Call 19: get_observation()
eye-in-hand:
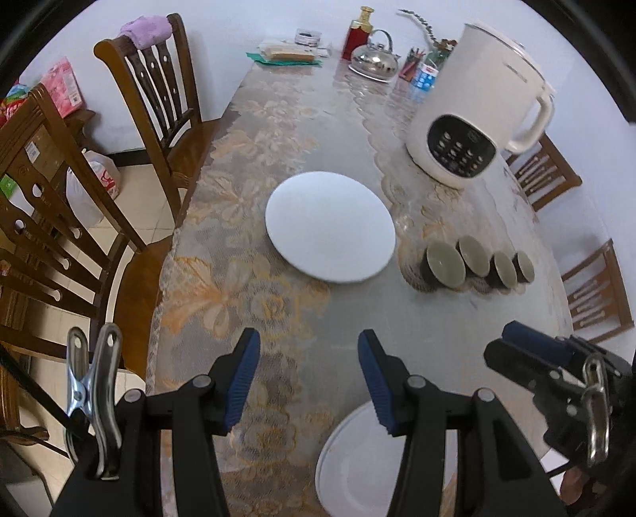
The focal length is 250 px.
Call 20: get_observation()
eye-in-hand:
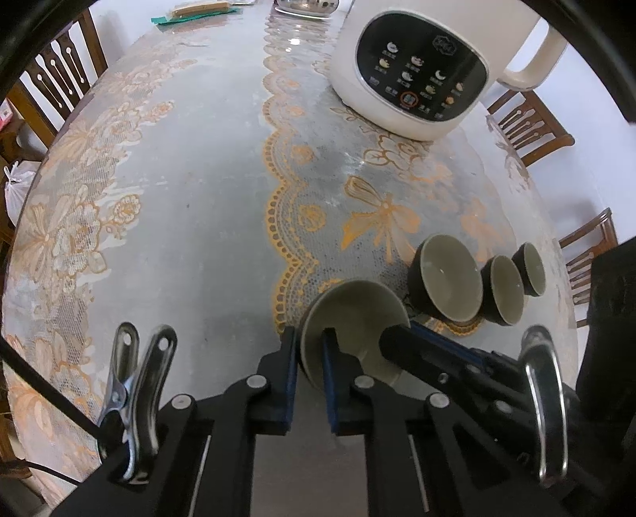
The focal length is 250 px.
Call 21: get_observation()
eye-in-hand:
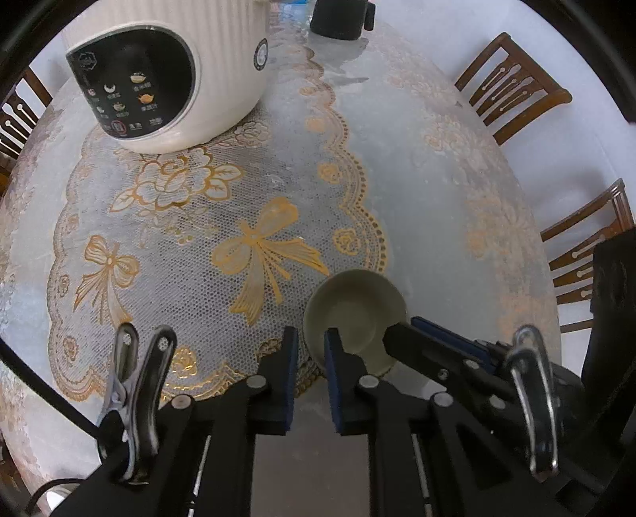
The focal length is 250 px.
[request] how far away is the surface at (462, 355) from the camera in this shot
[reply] Roughly 3.4 inches.
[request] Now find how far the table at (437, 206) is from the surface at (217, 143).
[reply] Roughly 7.8 inches.
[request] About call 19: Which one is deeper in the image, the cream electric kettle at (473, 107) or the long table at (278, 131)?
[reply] The long table.
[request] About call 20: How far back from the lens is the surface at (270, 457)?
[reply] Roughly 4.3 inches.
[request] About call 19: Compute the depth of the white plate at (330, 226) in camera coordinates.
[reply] Roughly 10.8 inches.
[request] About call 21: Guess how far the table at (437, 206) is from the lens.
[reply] Roughly 7.4 inches.
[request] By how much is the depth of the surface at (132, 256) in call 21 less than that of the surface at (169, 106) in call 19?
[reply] 17.2 inches.
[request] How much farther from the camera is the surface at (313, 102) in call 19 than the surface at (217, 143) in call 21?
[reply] 9.1 inches.
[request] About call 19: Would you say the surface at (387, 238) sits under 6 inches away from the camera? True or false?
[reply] False.
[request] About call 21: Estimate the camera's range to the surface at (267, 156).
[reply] Roughly 7.0 inches.
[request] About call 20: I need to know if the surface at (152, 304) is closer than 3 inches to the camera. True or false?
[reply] False.
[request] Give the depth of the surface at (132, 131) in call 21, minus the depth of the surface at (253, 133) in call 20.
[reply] -2.2 inches.
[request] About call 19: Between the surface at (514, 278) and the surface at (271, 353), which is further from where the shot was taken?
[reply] The surface at (514, 278).
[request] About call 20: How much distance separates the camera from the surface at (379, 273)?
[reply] Roughly 6.2 inches.
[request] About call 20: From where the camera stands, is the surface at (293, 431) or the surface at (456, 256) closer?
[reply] The surface at (293, 431).
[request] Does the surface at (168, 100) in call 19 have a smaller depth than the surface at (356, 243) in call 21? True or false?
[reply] False.
